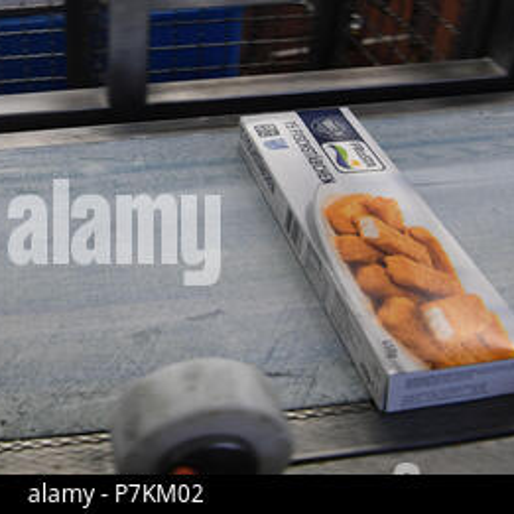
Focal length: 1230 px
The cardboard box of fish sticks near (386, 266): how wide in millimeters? 106 mm
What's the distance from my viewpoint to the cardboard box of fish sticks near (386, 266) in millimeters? 912 mm
